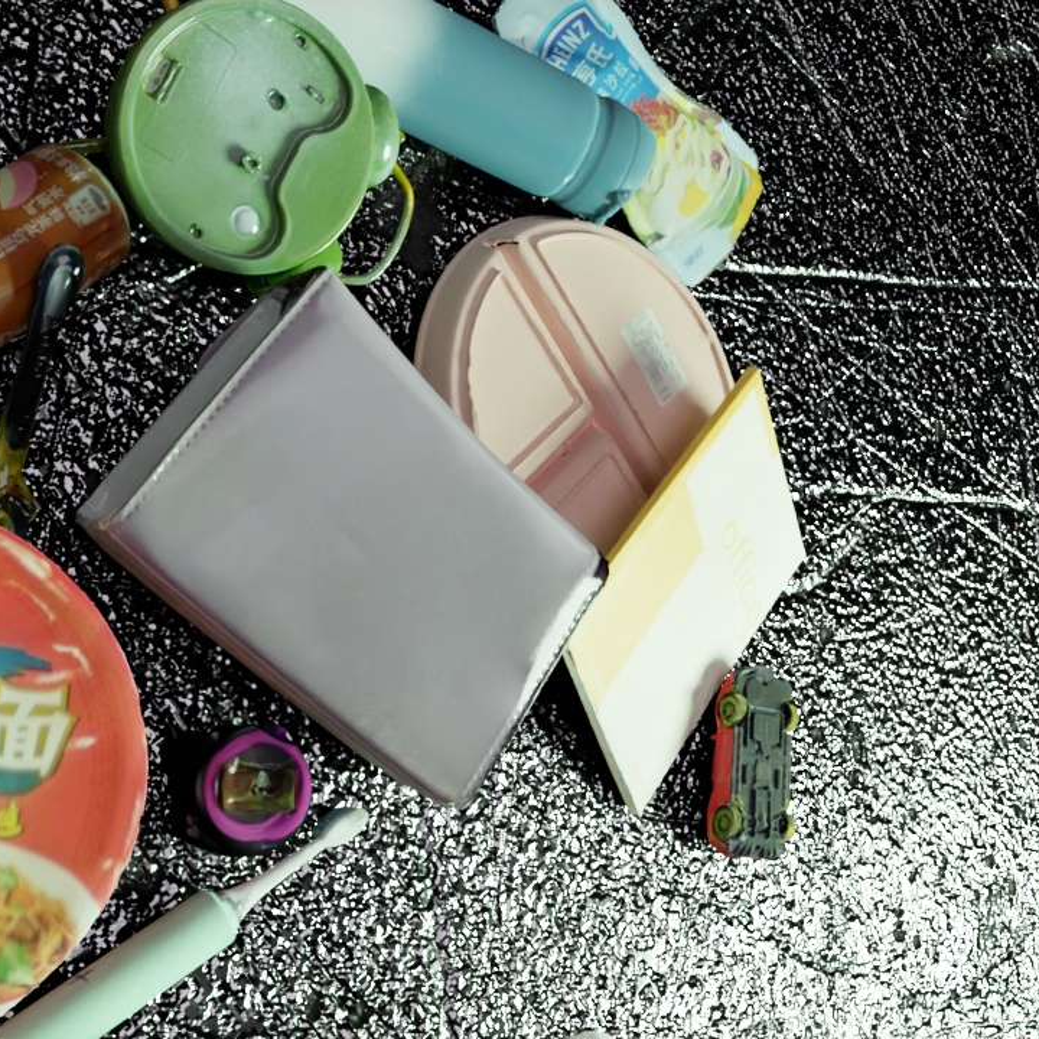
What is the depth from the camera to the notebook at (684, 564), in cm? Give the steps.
Opposite edges: (757, 370), (633, 812)
Actual span across the view ≈ 24.7 cm
Span in the image = sqrt((757 - 633)^2 + (812 - 370)^2) = 459 px
Focal length ≈ 1320 px
Distance = focal length * actual span / span in the image = 1320 * 24.7 / 459 = 71.0 cm
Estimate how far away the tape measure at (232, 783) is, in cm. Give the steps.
Opposite edges: (170, 789), (312, 789)
Actual span across the view ≈ 6.1 cm
Span in the image = 312 - 170 = 142 px
Distance = focal length * actual span / span in the image = 1320 * 6.1 / 142 = 56.7 cm
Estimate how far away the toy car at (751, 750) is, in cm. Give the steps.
Opposite edges: (754, 665), (748, 857)
Actual span across the view ≈ 10.7 cm
Span in the image = sqrt((754 - 748)^2 + (857 - 665)^2) = 192 px
Distance = focal length * actual span / span in the image = 1320 * 10.7 / 192 = 73.6 cm
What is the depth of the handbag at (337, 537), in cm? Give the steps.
Opposite edges: (175, 396), (539, 692)
Actual span across the view ≈ 20.5 cm
Span in the image = sqrt((539 - 175)^2 + (692 - 396)^2) = 469 px
Distance = focal length * actual span / span in the image = 1320 * 20.5 / 469 = 57.7 cm
